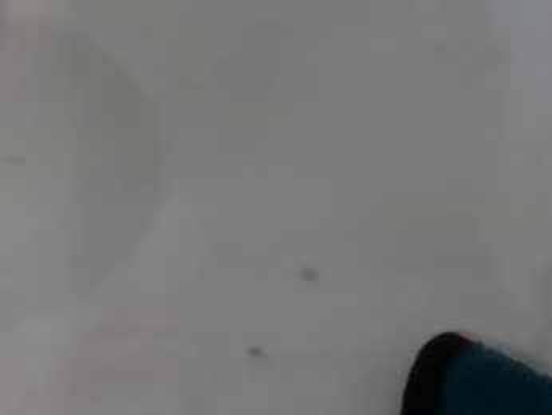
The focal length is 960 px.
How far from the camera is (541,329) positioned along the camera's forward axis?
228 mm

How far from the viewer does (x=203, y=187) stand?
238 mm

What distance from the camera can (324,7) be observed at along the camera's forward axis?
0.25m

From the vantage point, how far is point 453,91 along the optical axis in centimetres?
24.5

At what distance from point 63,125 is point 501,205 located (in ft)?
0.36

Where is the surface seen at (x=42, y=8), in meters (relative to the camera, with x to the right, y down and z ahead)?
(-0.061, -0.052, 0.252)

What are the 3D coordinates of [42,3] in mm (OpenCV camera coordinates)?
(-61, -53, 252)

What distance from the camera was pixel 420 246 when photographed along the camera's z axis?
234 mm

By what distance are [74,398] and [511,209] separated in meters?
0.11

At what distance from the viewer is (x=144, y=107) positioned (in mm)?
244

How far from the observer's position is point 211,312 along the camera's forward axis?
0.750 feet

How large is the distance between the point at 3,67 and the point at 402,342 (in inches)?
4.77

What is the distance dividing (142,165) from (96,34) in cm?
3.8

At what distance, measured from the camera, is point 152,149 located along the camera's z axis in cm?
24.0

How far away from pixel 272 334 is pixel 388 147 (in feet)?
0.18

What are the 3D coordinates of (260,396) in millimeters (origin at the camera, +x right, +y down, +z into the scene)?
(-3, 43, 224)

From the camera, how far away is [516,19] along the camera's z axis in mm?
251

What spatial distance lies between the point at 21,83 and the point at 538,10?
0.14m
